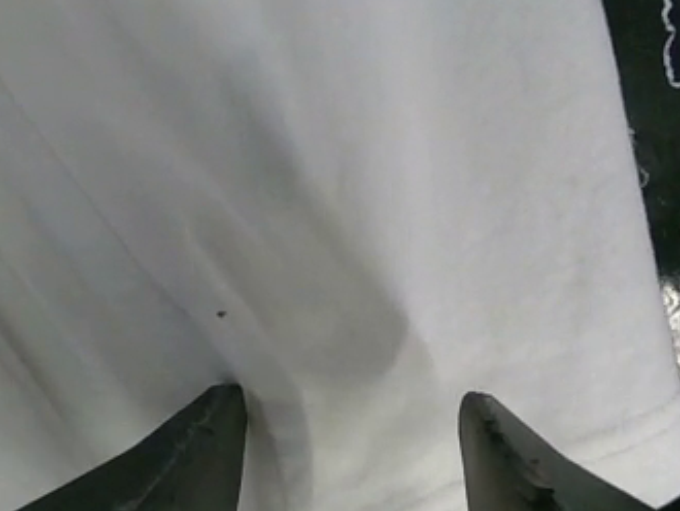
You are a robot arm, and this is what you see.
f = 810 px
Is pixel (520, 452) nearer to the camera than pixel (592, 297), or the other way round? -> Pixel (520, 452), I think.
Along the viewing direction, how far away is pixel (615, 83)? In cm, please. -> I'd say 15.8 cm.
what depth is pixel (291, 402) at
In cm, please. -> 15.4 cm, roughly.
Looking at this photo, what's the depth of pixel (633, 318)? In cm, please. -> Pixel (633, 318) sits about 17.0 cm away.
Depth of pixel (423, 400) from the viewer? In cm, please. -> Looks like 16.4 cm.
